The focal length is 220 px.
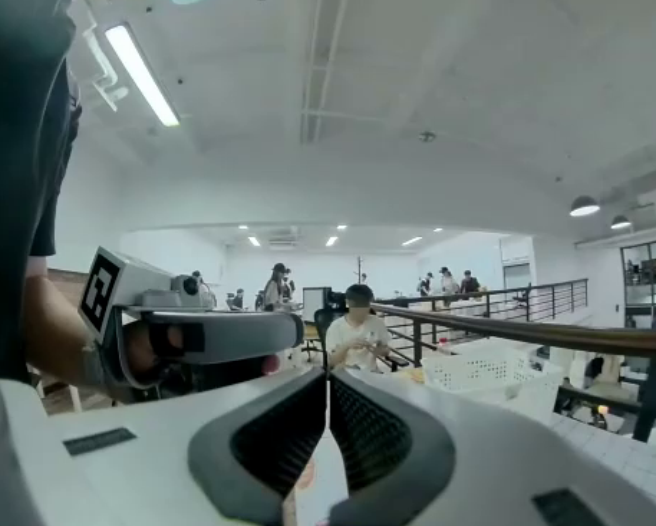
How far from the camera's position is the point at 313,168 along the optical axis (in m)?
3.189

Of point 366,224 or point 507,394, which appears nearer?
point 507,394

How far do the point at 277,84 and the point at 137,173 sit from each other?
9.220ft

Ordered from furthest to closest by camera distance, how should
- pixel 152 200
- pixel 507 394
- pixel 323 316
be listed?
pixel 152 200, pixel 323 316, pixel 507 394

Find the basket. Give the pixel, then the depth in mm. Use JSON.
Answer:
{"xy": [488, 365], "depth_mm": 578}

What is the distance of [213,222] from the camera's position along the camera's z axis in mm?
2914

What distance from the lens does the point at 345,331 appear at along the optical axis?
58.73 inches

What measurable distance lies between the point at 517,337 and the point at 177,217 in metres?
3.857

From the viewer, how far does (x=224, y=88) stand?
6.606 ft

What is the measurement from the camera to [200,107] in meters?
2.212

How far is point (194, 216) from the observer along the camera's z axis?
288.2cm

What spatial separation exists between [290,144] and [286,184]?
0.712 m

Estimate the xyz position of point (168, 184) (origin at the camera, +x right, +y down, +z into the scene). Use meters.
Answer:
(-2.524, -1.242, 2.870)

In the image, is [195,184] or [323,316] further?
[195,184]

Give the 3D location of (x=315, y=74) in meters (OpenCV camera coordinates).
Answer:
(-0.151, -2.127, 1.977)

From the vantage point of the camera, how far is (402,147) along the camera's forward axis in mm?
3343

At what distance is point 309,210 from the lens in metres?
3.141

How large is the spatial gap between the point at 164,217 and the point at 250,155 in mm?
1637
